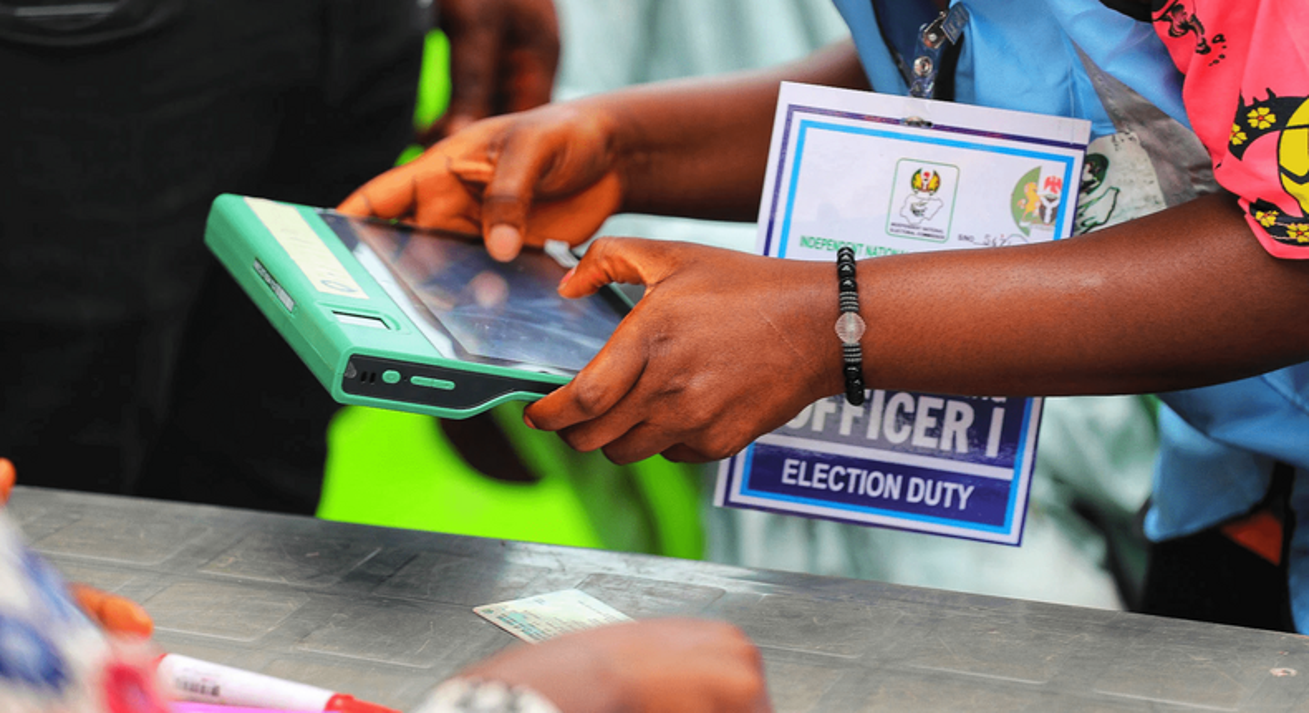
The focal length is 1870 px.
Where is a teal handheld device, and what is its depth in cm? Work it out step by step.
Position in the image: (408, 307)
Edge pixels: (206, 244), (590, 357)
Apparent size = √((590 − 206)² + (357 − 244)²) = 400 px
Physical size ≈ 17.2 cm
Distance = focal length × physical size ÷ apparent size = 1870 × 17.2 ÷ 400 = 80.4 cm
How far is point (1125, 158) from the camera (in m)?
0.828
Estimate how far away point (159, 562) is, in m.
0.814
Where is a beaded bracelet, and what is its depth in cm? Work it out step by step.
Position in the image: (850, 325)
Edge pixels: (844, 246), (855, 405)
Apparent size = √((855 − 844)² + (405 − 246)²) = 159 px
Physical size ≈ 6.6 cm
Distance = focal length × physical size ÷ apparent size = 1870 × 6.6 ÷ 159 = 77.6 cm
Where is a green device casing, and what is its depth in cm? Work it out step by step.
Position in the image: (350, 291)
Edge pixels: (211, 221), (532, 400)
Apparent size = √((532 − 211)² + (400 − 221)²) = 368 px
Physical size ≈ 15.1 cm
Distance = focal length × physical size ÷ apparent size = 1870 × 15.1 ÷ 368 = 76.7 cm
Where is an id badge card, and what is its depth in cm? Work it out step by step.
Position in the image: (900, 213)
Edge pixels: (887, 524), (923, 100)
Apparent size = √((923 − 887)² + (524 − 100)²) = 426 px
Physical size ≈ 19.4 cm
Distance = focal length × physical size ÷ apparent size = 1870 × 19.4 ÷ 426 = 85.2 cm
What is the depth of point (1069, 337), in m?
0.758
